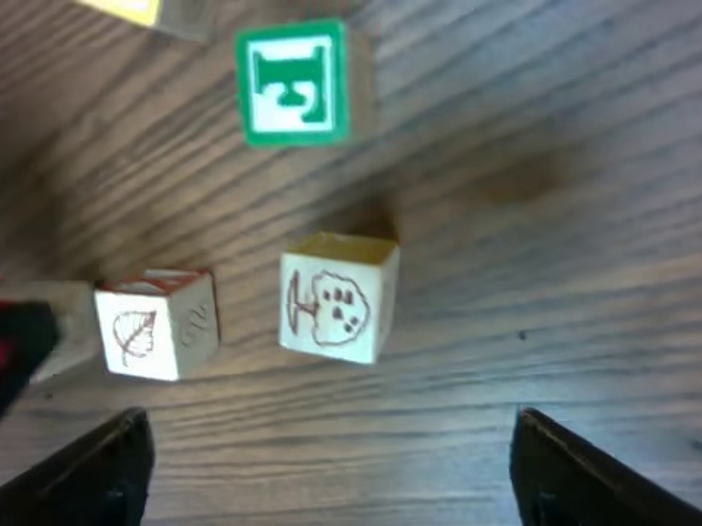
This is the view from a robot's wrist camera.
offset from gripper axis to the green-lettered block at (302,60):
Left by 0.7 cm, up by 6.7 cm
forward distance from the fingertips along the gripper's pointing direction to the white block at (155,309):
6.1 cm
left/right shift for the white block at (155,309):
Left by 5.7 cm
the green-lettered block at (302,60) distance along gripper axis:
5.7 cm
